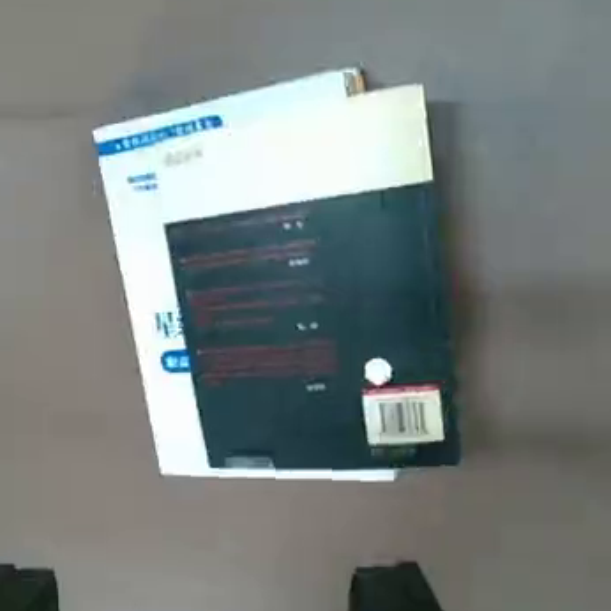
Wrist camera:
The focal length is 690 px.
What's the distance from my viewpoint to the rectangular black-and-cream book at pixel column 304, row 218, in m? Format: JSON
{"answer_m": 0.382}
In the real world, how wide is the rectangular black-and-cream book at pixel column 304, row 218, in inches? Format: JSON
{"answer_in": 6.3}
